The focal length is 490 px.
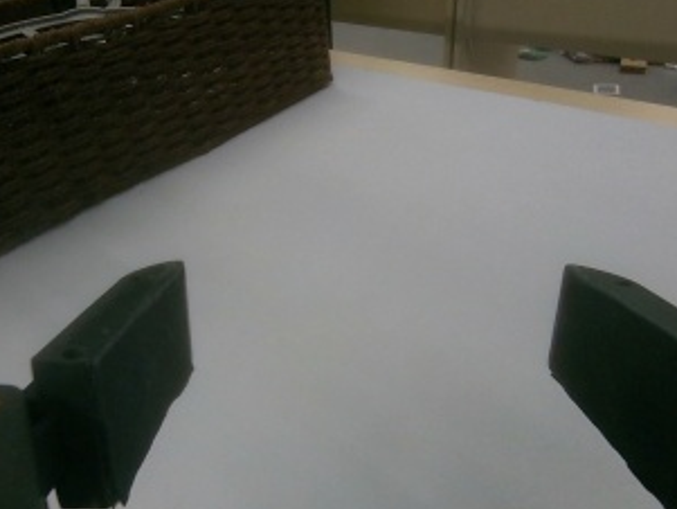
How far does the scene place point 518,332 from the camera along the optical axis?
24.4 cm

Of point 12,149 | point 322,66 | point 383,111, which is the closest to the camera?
point 12,149

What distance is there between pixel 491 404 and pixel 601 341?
139 mm

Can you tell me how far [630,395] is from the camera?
0.260ft

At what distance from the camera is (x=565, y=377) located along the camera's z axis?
0.311 ft

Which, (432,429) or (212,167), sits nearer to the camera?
(432,429)

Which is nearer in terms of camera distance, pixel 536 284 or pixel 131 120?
pixel 536 284

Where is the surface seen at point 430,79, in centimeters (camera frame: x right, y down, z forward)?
(10.6, -20.1, 56.6)

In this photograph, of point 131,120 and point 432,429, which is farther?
point 131,120

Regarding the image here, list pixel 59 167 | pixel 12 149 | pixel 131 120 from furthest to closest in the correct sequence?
pixel 131 120 → pixel 59 167 → pixel 12 149

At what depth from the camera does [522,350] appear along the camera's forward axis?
23.5 cm

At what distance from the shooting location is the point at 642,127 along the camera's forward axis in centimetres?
40.3

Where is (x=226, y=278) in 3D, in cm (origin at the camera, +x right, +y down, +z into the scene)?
(-6.7, 1.4, 29.1)

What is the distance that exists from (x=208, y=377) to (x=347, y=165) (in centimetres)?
21.2

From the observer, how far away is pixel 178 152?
1.311 ft

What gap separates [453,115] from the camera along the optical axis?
444 millimetres

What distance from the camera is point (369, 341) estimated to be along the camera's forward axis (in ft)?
0.81

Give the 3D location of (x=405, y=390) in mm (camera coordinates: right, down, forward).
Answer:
(30, 61, 221)

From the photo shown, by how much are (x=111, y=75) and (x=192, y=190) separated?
0.10 metres

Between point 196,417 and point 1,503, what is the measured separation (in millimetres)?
180

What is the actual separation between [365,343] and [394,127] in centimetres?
25.0

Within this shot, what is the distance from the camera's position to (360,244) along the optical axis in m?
0.31

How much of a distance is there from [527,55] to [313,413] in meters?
2.36
